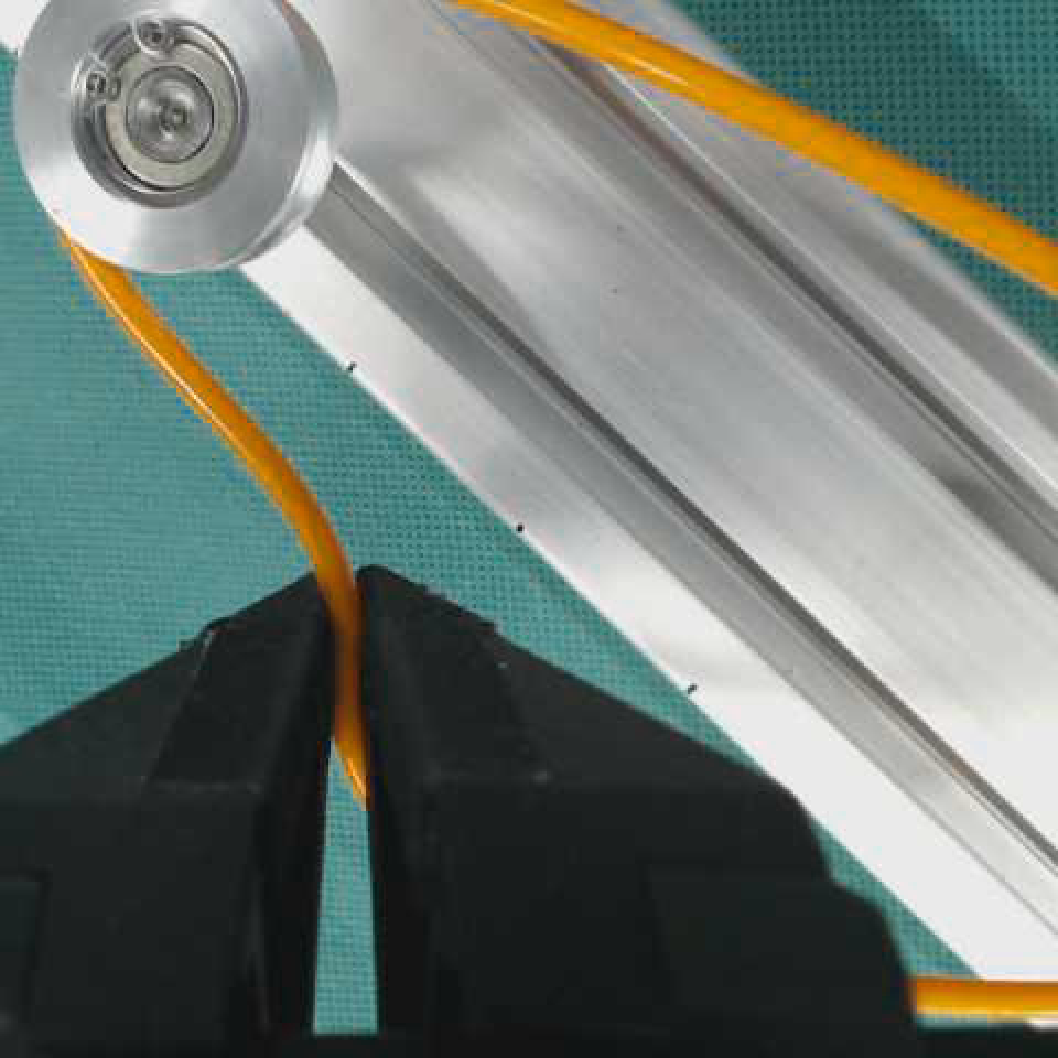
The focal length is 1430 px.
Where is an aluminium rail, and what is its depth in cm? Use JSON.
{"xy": [640, 375], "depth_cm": 18.1}
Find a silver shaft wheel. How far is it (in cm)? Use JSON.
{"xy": [173, 122], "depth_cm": 14.5}
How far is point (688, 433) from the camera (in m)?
0.183
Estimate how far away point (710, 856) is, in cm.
7.7
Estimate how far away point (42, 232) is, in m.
0.219
